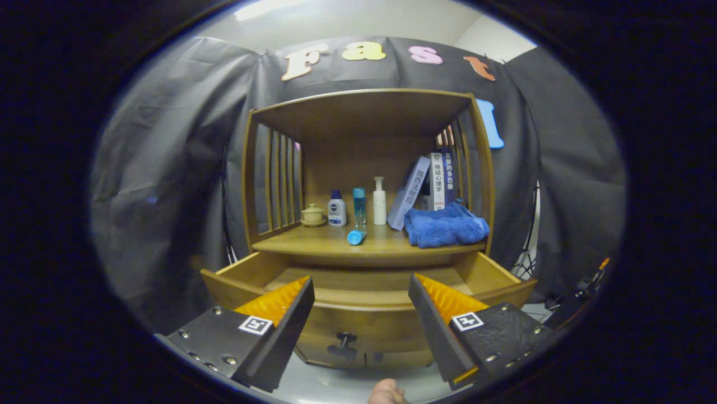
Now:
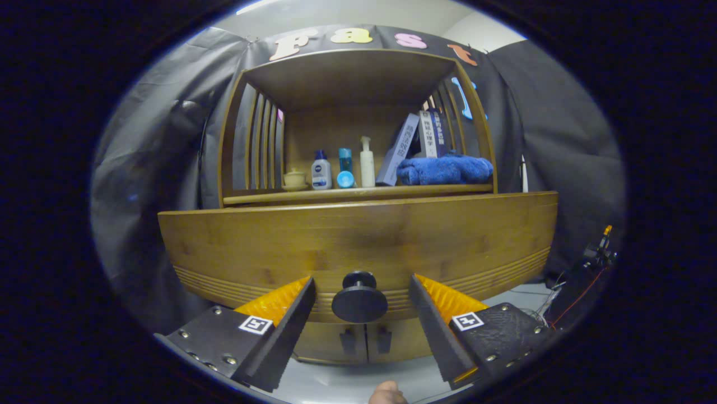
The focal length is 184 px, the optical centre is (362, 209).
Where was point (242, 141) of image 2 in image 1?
[262, 169]
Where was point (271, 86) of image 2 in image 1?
[284, 124]
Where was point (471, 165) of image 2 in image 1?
[466, 230]
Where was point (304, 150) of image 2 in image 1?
[321, 182]
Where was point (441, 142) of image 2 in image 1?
[450, 187]
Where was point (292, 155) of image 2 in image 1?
[310, 187]
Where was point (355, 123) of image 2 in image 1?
[370, 156]
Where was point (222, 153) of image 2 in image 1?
[244, 204]
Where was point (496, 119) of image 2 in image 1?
[512, 143]
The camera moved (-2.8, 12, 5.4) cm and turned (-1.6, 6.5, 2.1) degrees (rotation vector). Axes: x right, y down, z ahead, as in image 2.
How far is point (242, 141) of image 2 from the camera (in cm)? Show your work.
Same point in image 1: (262, 169)
Lens distortion: too large to triangulate
Estimated depth ≈ 60.6 cm
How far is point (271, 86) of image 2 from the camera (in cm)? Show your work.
Same point in image 1: (284, 124)
Lens distortion: too large to triangulate
Estimated depth ≈ 36.8 cm
